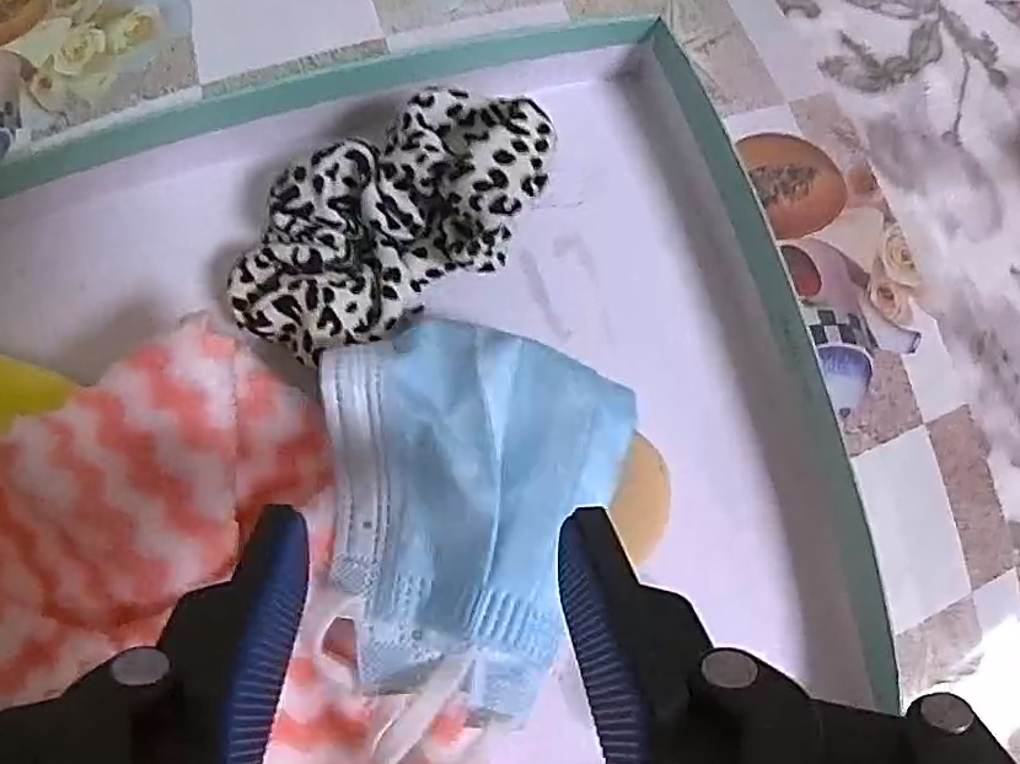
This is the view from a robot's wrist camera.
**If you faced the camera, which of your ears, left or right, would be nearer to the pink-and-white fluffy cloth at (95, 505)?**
right

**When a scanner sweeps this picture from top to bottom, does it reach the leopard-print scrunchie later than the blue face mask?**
no

